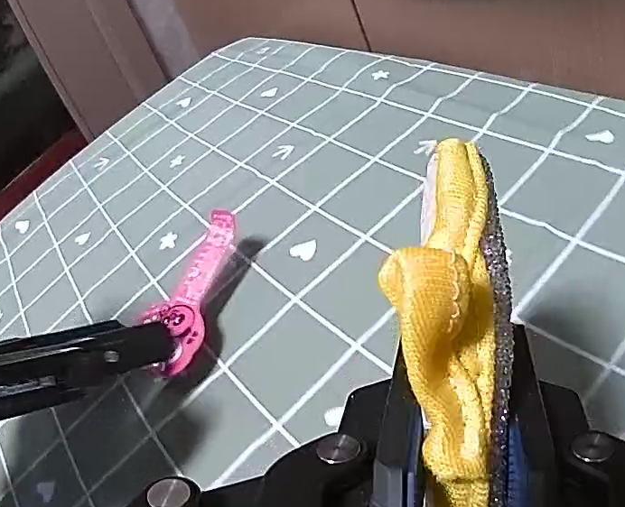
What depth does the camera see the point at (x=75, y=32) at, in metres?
0.776

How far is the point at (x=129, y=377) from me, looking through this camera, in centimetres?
28.3

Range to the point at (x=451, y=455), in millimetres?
82

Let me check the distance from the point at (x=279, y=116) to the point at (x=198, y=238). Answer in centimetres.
12.8

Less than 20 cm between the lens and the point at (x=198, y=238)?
No

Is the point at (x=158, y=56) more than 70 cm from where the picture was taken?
Yes

